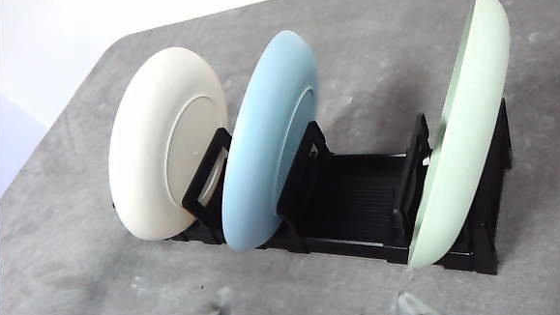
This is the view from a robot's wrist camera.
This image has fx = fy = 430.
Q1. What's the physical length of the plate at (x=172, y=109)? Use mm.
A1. Approx. 183 millimetres.

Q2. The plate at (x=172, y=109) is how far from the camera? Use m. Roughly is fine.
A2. Approx. 0.40 metres.

